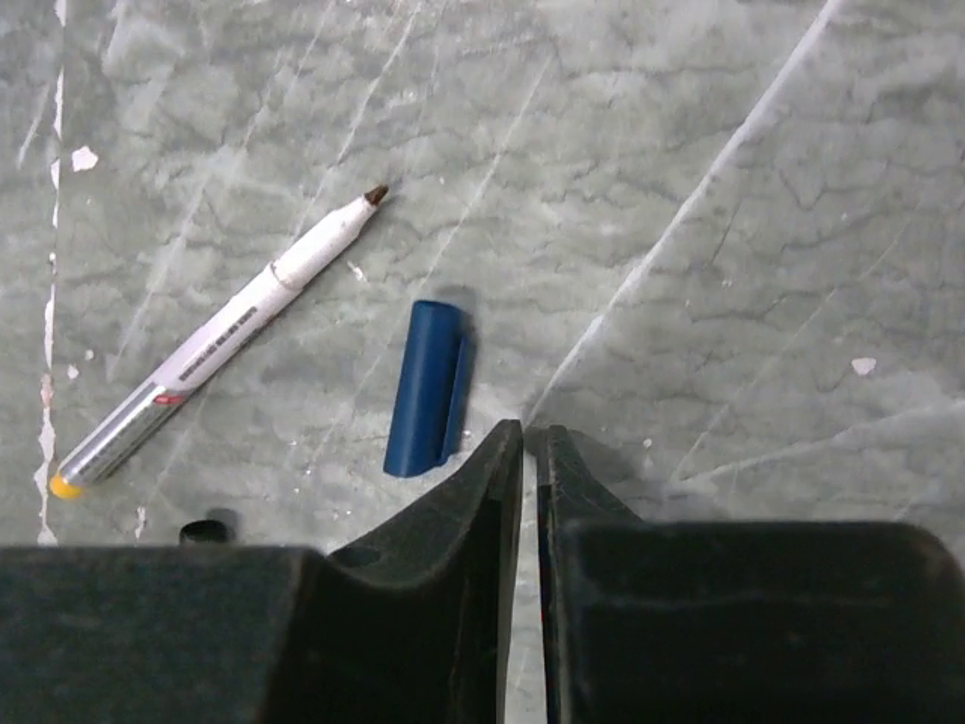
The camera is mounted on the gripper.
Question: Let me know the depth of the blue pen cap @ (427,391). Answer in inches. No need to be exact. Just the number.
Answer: 6

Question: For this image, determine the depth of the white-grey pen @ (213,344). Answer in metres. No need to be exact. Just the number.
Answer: 0.16

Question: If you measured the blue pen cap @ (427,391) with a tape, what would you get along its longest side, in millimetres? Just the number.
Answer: 41

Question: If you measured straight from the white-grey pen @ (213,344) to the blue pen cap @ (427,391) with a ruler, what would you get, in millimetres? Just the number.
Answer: 61

